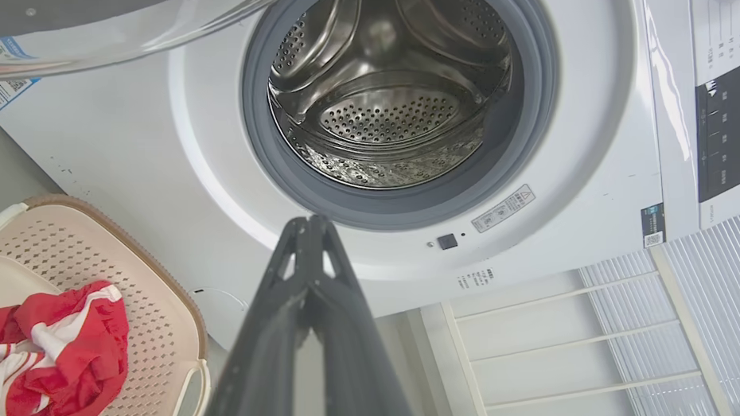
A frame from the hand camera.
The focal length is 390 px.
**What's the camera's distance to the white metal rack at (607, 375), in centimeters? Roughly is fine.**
190

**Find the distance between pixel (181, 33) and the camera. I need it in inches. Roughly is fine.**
9

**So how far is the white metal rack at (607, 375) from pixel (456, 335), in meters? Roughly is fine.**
0.67

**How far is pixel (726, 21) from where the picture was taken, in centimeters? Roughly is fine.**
39

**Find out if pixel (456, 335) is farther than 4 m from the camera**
No.

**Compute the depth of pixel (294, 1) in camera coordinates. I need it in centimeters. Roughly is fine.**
38

